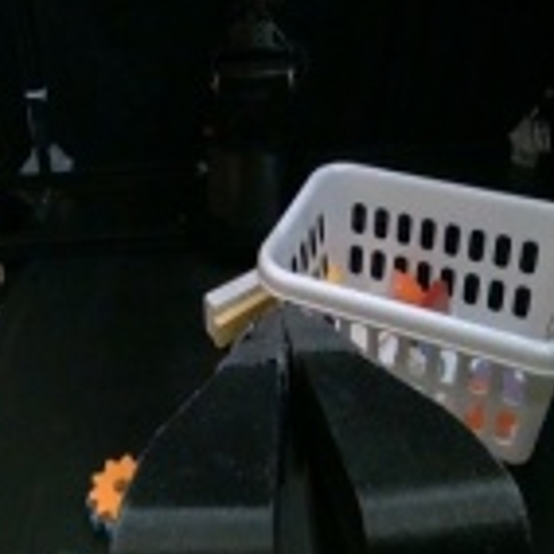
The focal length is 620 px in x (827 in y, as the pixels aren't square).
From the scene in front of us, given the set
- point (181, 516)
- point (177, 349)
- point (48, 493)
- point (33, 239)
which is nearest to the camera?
point (181, 516)

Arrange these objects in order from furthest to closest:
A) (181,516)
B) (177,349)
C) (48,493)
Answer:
(177,349)
(48,493)
(181,516)

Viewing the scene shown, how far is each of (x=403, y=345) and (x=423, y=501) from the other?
44.4 cm

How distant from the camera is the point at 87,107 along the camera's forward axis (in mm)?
919

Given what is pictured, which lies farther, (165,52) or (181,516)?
(165,52)

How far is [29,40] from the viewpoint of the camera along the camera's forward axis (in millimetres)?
845

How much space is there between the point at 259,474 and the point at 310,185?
0.57 m

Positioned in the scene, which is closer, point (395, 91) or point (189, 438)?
point (189, 438)

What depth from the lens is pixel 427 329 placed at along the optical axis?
0.49 metres

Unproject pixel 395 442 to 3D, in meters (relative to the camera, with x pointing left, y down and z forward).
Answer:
(-0.017, 0.018, 0.087)

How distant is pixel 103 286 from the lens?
0.77 meters

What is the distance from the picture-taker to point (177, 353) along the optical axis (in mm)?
670

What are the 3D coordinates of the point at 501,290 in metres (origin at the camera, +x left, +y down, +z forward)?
(-0.241, 0.011, 0.667)

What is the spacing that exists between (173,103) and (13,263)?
0.29 meters

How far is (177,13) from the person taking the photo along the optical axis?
0.88 meters

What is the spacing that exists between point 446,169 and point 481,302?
0.33 metres

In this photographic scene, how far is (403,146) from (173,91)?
373 millimetres

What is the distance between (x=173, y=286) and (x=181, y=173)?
22.4 cm

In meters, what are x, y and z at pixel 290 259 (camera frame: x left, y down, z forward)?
(-0.013, -0.013, 0.601)

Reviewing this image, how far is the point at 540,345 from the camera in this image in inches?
18.43

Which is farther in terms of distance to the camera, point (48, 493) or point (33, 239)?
point (33, 239)

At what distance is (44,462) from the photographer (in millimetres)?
552

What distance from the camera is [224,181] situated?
754 millimetres
